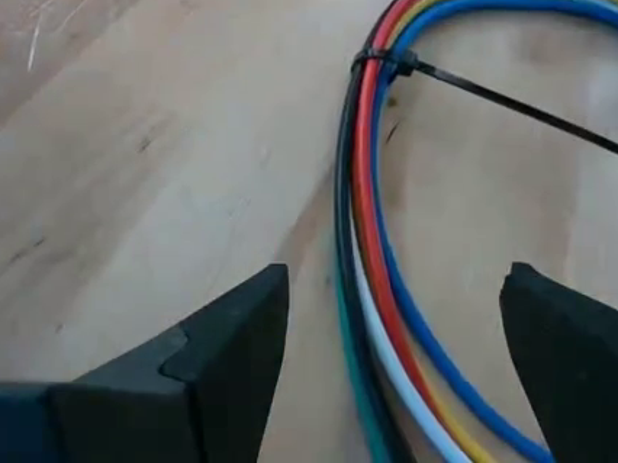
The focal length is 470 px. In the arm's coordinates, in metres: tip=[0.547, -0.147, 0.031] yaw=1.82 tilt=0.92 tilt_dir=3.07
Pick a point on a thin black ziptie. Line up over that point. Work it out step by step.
Thin black ziptie: at (562, 129)
Going straight down, the gripper lands at: (342, 319)
Error right in the picture ~ 0.105 m
Error up in the picture ~ 0.098 m
Picture right, in the arm's axes = (cos(yaw), sin(yaw)) = (cos(1.82), sin(1.82)) = (-0.247, 0.969)
Picture up, in the arm's axes = (-sin(yaw), cos(yaw)) = (-0.969, -0.247)
Move = error right * picture right + error up * picture up = 0.105 * (-0.247, 0.969) + 0.098 * (-0.969, -0.247) = (-0.121, 0.078) m
New position = tip + move = (0.547, -0.147) + (-0.121, 0.078) = (0.426, -0.069) m
Length of the move = sqrt((-0.121)**2 + 0.078**2) = 0.144 m
Lined up before moving (within 0.02 m)? 0.144 >= 0.02, so no
